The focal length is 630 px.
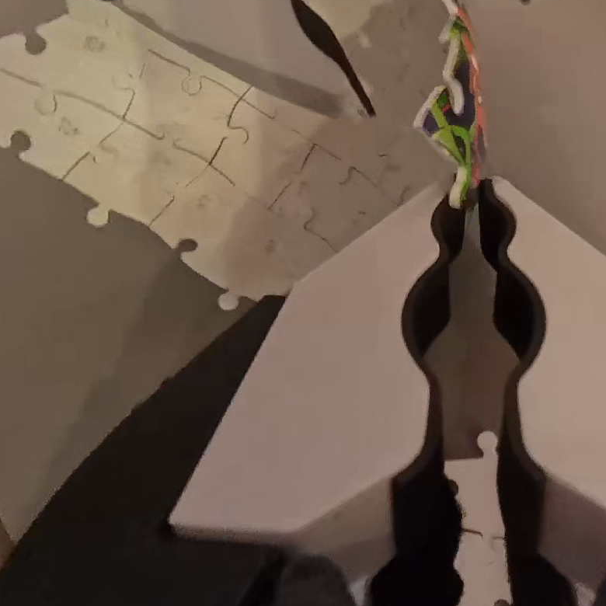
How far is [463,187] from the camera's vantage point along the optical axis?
118 millimetres

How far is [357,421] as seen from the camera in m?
0.078

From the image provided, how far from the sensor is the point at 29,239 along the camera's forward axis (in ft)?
0.906

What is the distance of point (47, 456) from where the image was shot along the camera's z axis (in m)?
0.253

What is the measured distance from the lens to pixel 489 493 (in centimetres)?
17.4
